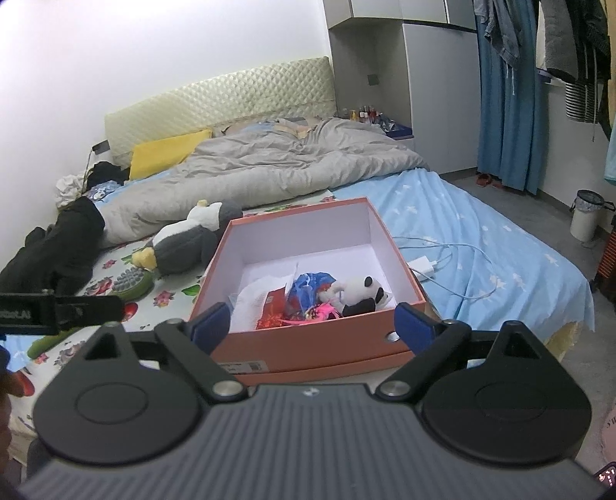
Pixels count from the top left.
Does the grey-and-white penguin plush at <189, 239> or the small panda plush at <358, 294> sit farther from the camera?
=> grey-and-white penguin plush
Give me the range from the camera to pixel <492, 297>. Give it in centimeters. A rough figure will do. Just the number.
=> 43
Which has the lower depth value, pixel <229, 341> or pixel <229, 18>?
=> pixel <229, 341>
Find the distance between the pink box at <316, 350> and the camera. Give it in centimeters. A rough figure will do. Just the number.
=> 34
How far off is pixel <310, 103> from whoever took this picture in centimeters? A rough figure will do. Just the number.
=> 202
I need the actual distance from the grey-and-white penguin plush at <189, 239> to the pink box at <316, 350>, not the on-screen one. Give it in centimeters. A rough figure will do. Just the number.
=> 44
depth of pixel <199, 172>
Give it in centimeters. A rough figure will do. Just the number.
=> 116
